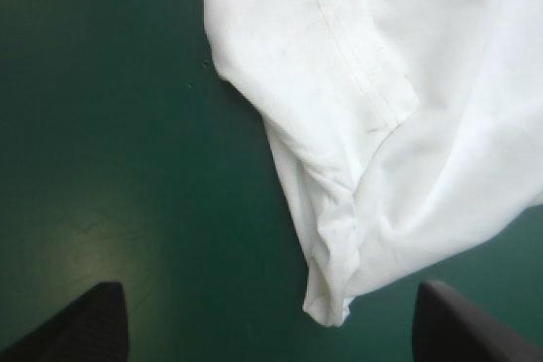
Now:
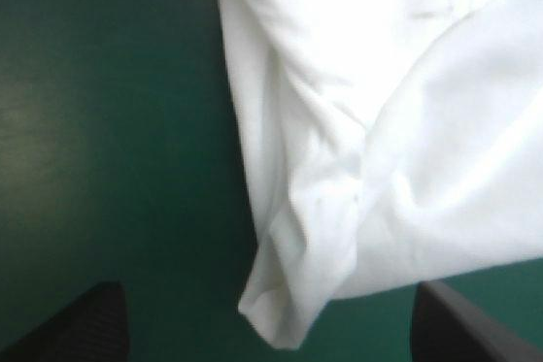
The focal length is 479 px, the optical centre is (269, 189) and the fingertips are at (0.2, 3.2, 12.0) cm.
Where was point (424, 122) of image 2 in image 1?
[387, 184]
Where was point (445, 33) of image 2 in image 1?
[386, 137]
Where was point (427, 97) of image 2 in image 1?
[385, 170]
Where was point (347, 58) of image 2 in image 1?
[335, 157]
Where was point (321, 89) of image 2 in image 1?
[324, 174]
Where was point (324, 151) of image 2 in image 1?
[332, 205]
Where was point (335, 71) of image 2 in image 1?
[330, 164]
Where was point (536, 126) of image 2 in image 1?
[452, 176]
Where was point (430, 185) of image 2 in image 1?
[398, 217]
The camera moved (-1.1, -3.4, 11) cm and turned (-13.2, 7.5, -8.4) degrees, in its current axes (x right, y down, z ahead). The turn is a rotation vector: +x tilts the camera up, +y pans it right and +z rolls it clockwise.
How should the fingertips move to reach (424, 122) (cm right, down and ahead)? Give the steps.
In image 1: (387, 184)
Lens distortion: small
Without the rotation = (387, 184) rotated by (13.2, -7.5, 8.4) degrees = (332, 86)
Parallax in x = 332 - 424 = -92 px
Pixels from centre = 332 - 269 = 63 px
Depth = (focal length * move right - pixels from centre * move ahead) / parallax = (479 * (-1.1) - 63 * 11) / (-92) = (-526.9 - 693) / (-92) = -1219.9 / (-92) = 13.3 cm
Right of the camera = (x - centre x) * depth / focal length = (424 - 269) * 13.3 / 479 = 4.3 cm
Down from the camera = (y - centre y) * depth / focal length = (122 - 189) * 13.3 / 479 = -1.9 cm
From the fingertips = (right, down, depth) - fingertips = (4.3, -1.9, 13.3) - (0.2, 3.2, 12.0) = (4.1, -5.1, 1.3) cm
Between the fingers? no
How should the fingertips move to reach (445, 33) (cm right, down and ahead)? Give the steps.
In image 1: (386, 137)
Lens distortion: small
Without the rotation = (386, 137) rotated by (13.2, -7.5, 8.4) degrees = (340, 37)
Parallax in x = 340 - 445 = -105 px
Pixels from centre = 340 - 269 = 71 px
Depth = (focal length * move right - pixels from centre * move ahead) / parallax = (479 * (-1.1) - 71 * 11) / (-105) = (-526.9 - 781) / (-105) = -1307.9 / (-105) = 12.5 cm
Right of the camera = (x - centre x) * depth / focal length = (445 - 269) * 12.5 / 479 = 4.6 cm
Down from the camera = (y - centre y) * depth / focal length = (33 - 189) * 12.5 / 479 = -4.1 cm
From the fingertips = (right, down, depth) - fingertips = (4.6, -4.1, 12.5) - (0.2, 3.2, 12.0) = (4.4, -7.3, 0.5) cm
Between the fingers? no
